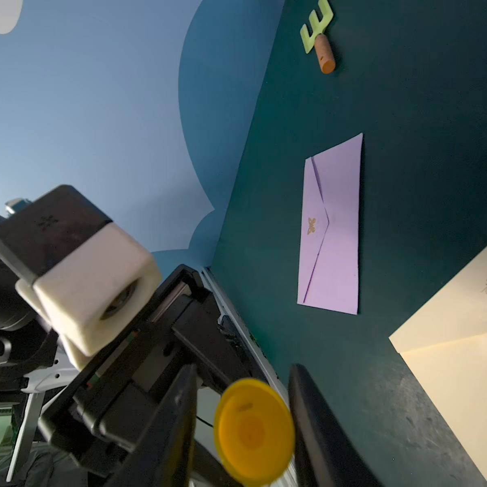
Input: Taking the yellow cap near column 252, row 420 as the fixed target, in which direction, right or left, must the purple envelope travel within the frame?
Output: left
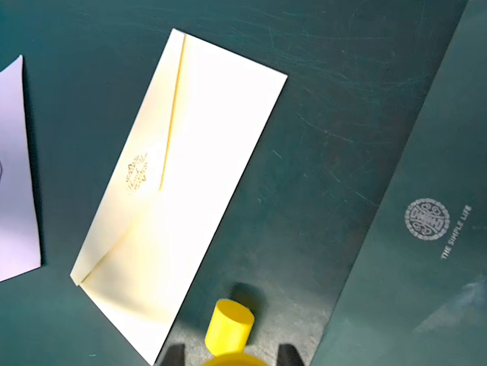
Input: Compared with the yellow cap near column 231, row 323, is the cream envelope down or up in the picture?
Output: up
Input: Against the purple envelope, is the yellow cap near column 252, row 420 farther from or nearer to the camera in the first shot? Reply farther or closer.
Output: closer
